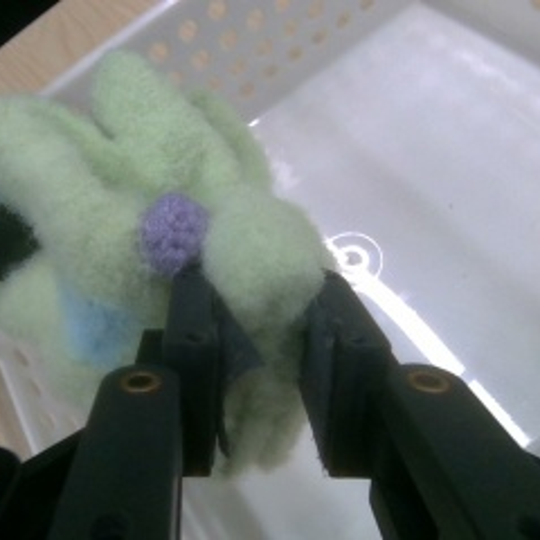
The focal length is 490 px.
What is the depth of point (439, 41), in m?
0.25
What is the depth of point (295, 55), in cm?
24.7
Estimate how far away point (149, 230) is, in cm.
9.0
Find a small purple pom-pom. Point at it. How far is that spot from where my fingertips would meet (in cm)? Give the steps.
Where the fingertips would meet: pixel (247, 298), depth: about 11.2 cm
Small purple pom-pom: pixel (174, 226), depth: about 9.0 cm
Forward = object depth - fingertip depth = 9.0 - 11.2 = -2.2 cm
Right of the fingertips: about -1.5 cm
Down from the fingertips: about -1.5 cm
Distance = sqrt(forward^2 + right^2 + down^2) = sqrt((-2.2)^2 + (-1.5)^2 + (-1.5)^2) = 3.1 cm
